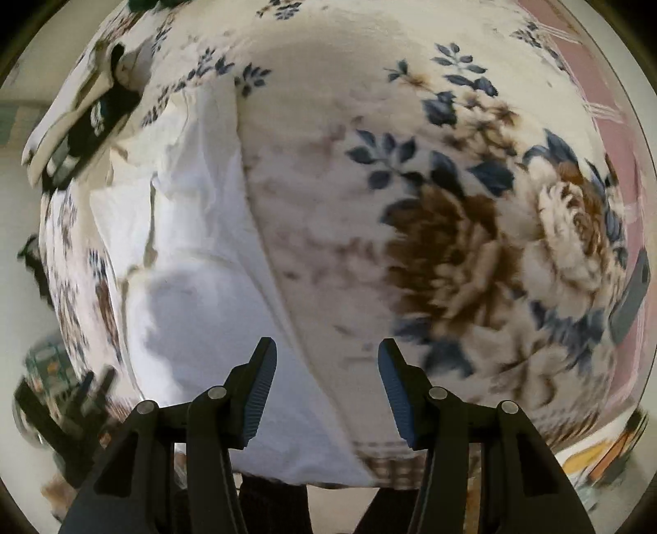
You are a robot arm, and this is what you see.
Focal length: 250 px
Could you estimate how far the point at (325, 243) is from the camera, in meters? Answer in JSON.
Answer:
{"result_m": 0.240}
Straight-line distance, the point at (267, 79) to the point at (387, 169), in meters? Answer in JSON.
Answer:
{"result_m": 0.185}
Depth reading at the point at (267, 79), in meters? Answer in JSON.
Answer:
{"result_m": 0.225}
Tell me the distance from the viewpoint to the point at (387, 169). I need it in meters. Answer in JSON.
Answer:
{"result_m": 0.214}
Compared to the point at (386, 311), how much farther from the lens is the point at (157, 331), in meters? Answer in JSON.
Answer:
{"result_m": 0.089}
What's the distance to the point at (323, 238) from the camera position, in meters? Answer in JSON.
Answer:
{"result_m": 0.240}
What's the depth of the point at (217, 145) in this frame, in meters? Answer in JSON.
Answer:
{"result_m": 0.257}
